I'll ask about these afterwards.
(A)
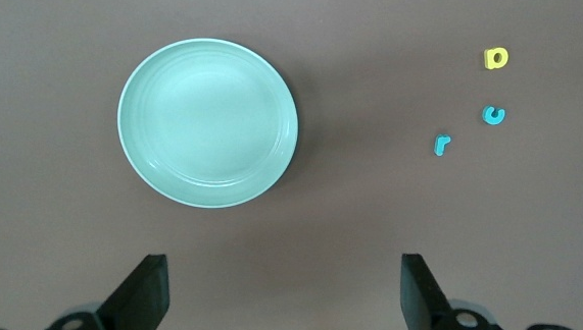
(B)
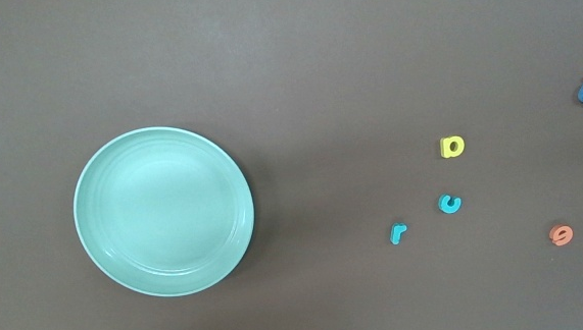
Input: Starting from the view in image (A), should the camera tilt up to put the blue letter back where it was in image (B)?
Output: yes
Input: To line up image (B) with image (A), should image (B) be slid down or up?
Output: up
